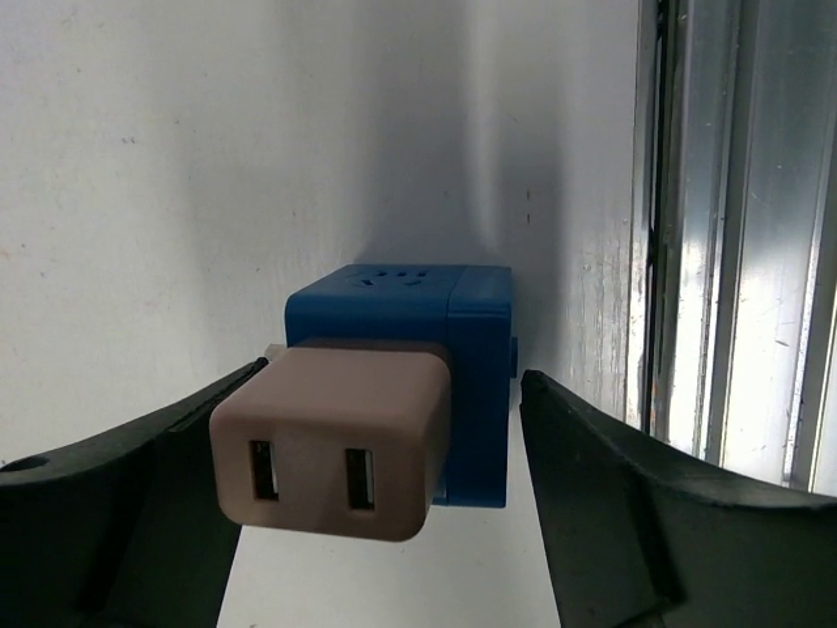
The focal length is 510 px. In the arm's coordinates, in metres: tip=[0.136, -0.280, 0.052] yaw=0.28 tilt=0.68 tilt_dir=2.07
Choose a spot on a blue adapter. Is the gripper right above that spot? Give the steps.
Blue adapter: at (471, 380)
Going straight down, the gripper lands at: (396, 378)
Error right in the picture: about 0.023 m
Error up in the picture: about 0.007 m
Picture right, in the arm's axes = (cos(yaw), sin(yaw)) = (cos(0.28), sin(0.28)) = (0.961, 0.276)
Picture up, in the arm's axes = (-sin(yaw), cos(yaw)) = (-0.276, 0.961)
Move = error right * picture right + error up * picture up = 0.023 * (0.961, 0.276) + 0.007 * (-0.276, 0.961) = (0.020, 0.013) m
Goal = tip + move = (0.136, -0.280) + (0.020, 0.013) = (0.156, -0.267) m
Length of the move = sqrt(0.020^2 + 0.013^2) = 0.024 m
Lined up (within 0.02 m)? 0.024 >= 0.02, so no
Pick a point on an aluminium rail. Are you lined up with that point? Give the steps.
Aluminium rail: at (733, 262)
Going straight down, the gripper lands at: (396, 378)
Error right in the picture: about 0.102 m
Error up in the picture: about 0.032 m
Picture right, in the arm's axes = (cos(yaw), sin(yaw)) = (cos(0.28), sin(0.28)) = (0.961, 0.276)
Picture up, in the arm's axes = (-sin(yaw), cos(yaw)) = (-0.276, 0.961)
Move = error right * picture right + error up * picture up = 0.102 * (0.961, 0.276) + 0.032 * (-0.276, 0.961) = (0.089, 0.059) m
Goal = tip + move = (0.136, -0.280) + (0.089, 0.059) = (0.225, -0.221) m
Length of the move = sqrt(0.089^2 + 0.059^2) = 0.107 m
Lined up (within 0.02 m)? 0.107 >= 0.02, so no
